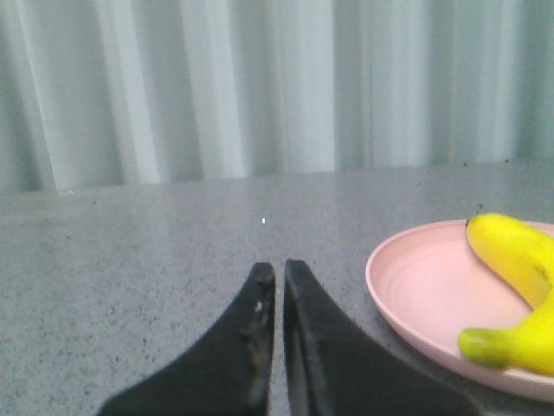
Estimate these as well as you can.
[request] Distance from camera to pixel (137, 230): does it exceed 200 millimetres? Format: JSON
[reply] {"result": true}
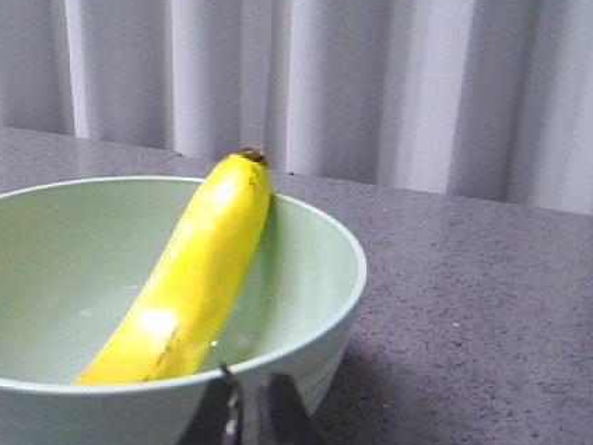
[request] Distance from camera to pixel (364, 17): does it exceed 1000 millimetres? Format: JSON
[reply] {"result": false}
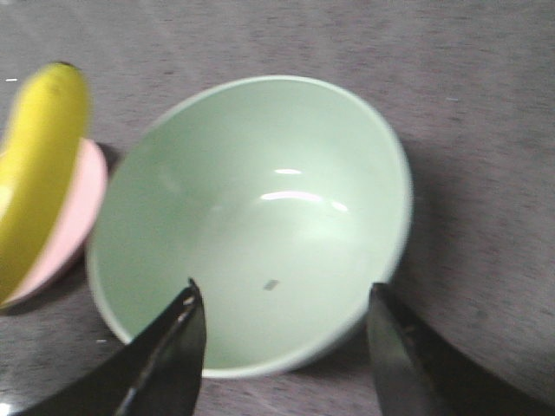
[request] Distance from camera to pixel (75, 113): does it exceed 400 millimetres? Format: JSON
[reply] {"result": false}
